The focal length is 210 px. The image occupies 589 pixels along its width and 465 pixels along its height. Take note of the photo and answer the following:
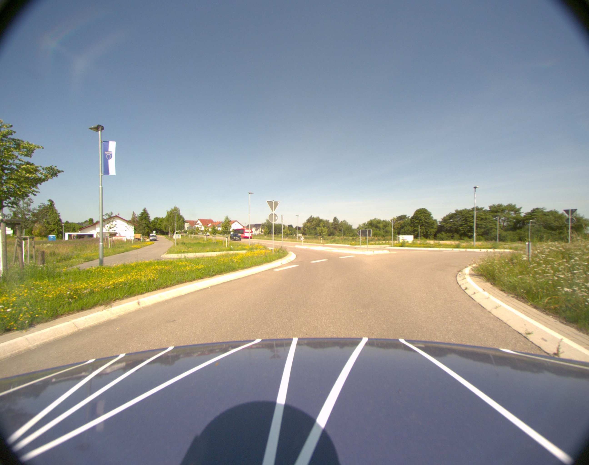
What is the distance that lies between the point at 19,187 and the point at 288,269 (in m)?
8.38

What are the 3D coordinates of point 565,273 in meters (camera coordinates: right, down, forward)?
(6.45, 0.94, 4.95)

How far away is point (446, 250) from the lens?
19077 mm

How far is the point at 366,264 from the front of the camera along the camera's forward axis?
1051cm

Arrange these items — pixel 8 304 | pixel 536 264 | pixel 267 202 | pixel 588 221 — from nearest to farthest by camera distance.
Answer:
pixel 8 304 < pixel 536 264 < pixel 267 202 < pixel 588 221

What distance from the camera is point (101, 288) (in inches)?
202

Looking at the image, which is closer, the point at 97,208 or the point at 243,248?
the point at 97,208

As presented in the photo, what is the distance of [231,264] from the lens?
27.9 ft

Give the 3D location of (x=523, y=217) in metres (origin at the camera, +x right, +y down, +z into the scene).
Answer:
(68.89, -5.32, 62.63)

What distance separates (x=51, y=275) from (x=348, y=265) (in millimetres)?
10551

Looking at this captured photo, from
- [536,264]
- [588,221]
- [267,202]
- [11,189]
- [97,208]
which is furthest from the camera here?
[588,221]

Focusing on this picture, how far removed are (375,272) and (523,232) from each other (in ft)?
250

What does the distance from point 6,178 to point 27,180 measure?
0.35 metres

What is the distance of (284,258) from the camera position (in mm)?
12908

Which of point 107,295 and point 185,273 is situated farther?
point 185,273

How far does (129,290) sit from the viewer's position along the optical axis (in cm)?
489

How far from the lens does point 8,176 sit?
216 inches

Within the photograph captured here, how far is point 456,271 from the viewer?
8282 millimetres

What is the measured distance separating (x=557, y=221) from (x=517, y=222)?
1073cm

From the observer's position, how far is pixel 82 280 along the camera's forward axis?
6.09m

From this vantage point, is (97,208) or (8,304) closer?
(8,304)

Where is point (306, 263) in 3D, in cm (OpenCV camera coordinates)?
(60, 157, 1123)

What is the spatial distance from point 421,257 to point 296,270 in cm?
918
